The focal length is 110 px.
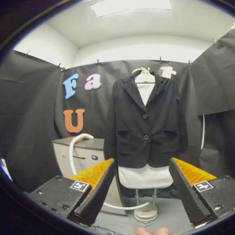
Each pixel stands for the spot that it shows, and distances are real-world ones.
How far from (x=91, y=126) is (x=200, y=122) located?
118.7cm

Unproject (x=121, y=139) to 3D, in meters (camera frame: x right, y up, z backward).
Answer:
(0.015, -0.134, -0.561)

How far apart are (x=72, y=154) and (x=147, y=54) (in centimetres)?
150.3

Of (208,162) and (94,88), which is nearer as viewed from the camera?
(208,162)

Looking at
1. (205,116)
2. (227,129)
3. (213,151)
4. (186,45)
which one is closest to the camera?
(227,129)

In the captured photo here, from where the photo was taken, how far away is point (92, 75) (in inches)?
47.27

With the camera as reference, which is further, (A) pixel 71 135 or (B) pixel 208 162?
(A) pixel 71 135

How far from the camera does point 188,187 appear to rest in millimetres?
56

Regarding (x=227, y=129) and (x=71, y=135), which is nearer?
(x=227, y=129)

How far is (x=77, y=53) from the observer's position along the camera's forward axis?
142.0cm

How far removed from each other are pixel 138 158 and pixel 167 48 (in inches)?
63.29

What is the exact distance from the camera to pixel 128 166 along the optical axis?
516 mm

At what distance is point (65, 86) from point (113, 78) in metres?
0.681

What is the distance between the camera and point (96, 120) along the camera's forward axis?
1136 millimetres

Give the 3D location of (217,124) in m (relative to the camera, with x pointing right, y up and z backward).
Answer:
(0.859, -0.071, -0.601)

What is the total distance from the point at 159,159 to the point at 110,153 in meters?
0.274

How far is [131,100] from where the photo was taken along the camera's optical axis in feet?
1.997

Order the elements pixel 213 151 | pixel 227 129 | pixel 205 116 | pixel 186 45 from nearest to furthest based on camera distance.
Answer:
pixel 227 129 → pixel 213 151 → pixel 205 116 → pixel 186 45

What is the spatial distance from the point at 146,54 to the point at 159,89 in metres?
0.977

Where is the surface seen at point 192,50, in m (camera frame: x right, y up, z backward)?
(1.017, 1.197, -0.943)

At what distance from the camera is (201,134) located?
32.90 inches

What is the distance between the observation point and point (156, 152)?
50.7cm

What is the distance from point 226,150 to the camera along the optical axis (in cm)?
45.2
